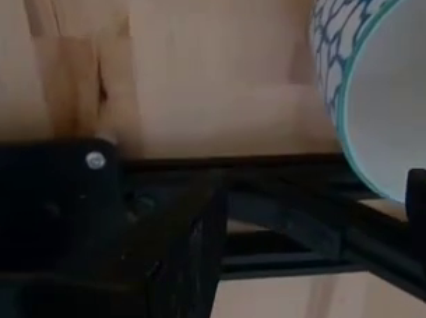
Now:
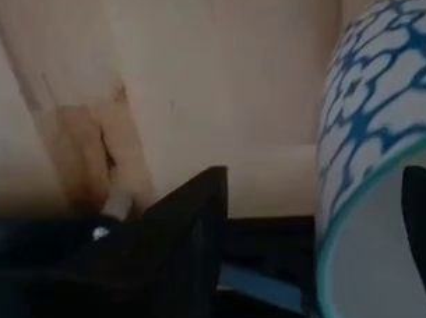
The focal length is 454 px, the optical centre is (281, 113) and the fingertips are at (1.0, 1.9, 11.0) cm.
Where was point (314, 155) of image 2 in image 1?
[302, 94]
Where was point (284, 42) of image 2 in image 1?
out of view
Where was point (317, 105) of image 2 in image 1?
[295, 50]
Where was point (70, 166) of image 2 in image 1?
[61, 98]
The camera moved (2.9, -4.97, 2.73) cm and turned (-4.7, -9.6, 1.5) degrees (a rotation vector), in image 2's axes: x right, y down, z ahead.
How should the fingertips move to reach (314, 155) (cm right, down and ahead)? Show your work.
Match in image 1: (302, 94)
Lens distortion: small
Without the rotation = (302, 94) rotated by (4.7, 9.6, -1.5) degrees = (379, 54)
Shift in y = 54 - 155 = -101 px
Pixels from centre = 54 - 113 = -59 px
Depth = (focal length × move down - pixels from centre × move ahead) / shift = (454 × (-4.97) - (-59) × 2.73) / (-101) = (-2256.38 - (-161.07)) / (-101) = -2095.31 / (-101) = 20.7 cm
Right of the camera = (x - centre x) × depth / focal length = (314 - 281) × 20.7 / 454 = 1.5 cm
Down from the camera = (y - centre y) × depth / focal length = (155 - 113) × 20.7 / 454 = 1.9 cm
Offset = (right, down, depth) - fingertips = (1.5, 1.9, 20.7) - (1.0, 1.9, 11.0) = (0.5, 0.0, 9.7) cm
Is that point where the fingertips would close? no
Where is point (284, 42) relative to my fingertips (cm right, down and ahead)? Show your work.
Match in image 1: out of view, so can't triangulate
Depth ≈ 18.5 cm
Right of the camera = (x - centre x) × depth / focal length = (284 - 281) × 18.5 / 454 = 0.1 cm
Down from the camera = (y - centre y) × depth / focal length = (42 - 113) × 18.5 / 454 = -2.9 cm
Offset = (right, down, depth) - fingertips = (0.1, -2.9, 18.5) - (1.0, 1.9, 11.0) = (-0.9, -4.8, 7.5) cm
Is that point where the fingertips would close? no
